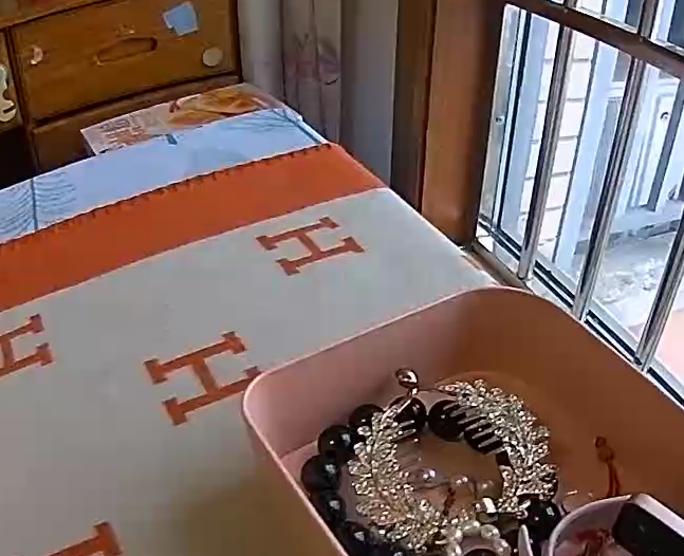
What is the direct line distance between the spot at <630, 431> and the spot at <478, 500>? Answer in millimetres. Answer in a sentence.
That's roughly 68 mm.
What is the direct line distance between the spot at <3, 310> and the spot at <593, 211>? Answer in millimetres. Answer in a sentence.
That's roughly 678 mm.
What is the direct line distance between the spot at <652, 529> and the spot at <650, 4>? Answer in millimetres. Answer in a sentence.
That's roughly 563 mm.
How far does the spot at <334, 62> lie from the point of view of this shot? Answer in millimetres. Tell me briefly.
Looks like 1004 mm.
